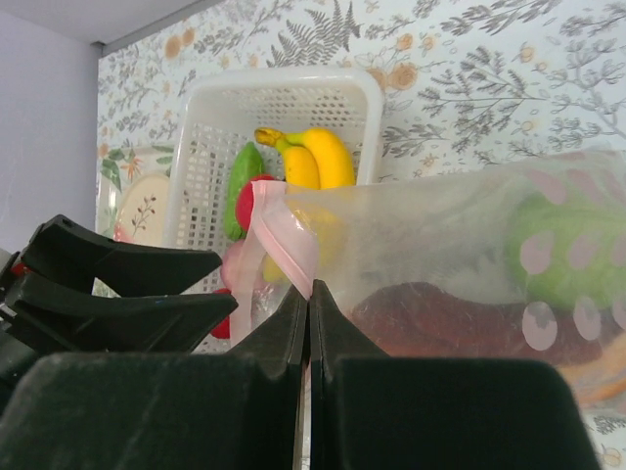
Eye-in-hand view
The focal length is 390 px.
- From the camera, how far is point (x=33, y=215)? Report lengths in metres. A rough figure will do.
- Approx. 0.71 m.
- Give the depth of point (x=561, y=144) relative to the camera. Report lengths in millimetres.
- Approx. 341 mm.
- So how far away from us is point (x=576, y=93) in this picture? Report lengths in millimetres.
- Approx. 336 mm.
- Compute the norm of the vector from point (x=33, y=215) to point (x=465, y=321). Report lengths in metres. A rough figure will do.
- Approx. 0.77 m.
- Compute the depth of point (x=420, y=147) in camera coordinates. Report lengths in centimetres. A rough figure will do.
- Approx. 41 cm.
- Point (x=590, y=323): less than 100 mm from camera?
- No.
